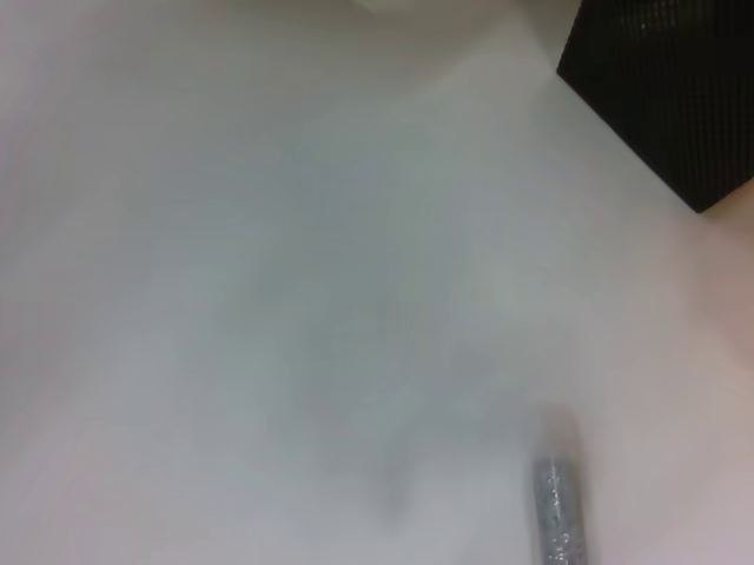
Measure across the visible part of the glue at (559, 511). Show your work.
Actual size ≈ 1.4 cm
Opposite edges: (535, 514), (581, 509)
Size in the image = sqrt((581 - 535)^2 + (514 - 509)^2) = 46 px
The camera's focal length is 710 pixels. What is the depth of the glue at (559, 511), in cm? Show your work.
Distance from the camera = focal length * actual size / size in the image = 710 * 1.4 / 46 = 21.6 cm
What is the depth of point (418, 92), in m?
0.258
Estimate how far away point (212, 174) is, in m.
0.259
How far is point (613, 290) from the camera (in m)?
0.239
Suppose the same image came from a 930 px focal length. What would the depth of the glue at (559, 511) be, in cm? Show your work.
Distance from the camera = focal length * actual size / size in the image = 930 * 1.4 / 46 = 28.3 cm
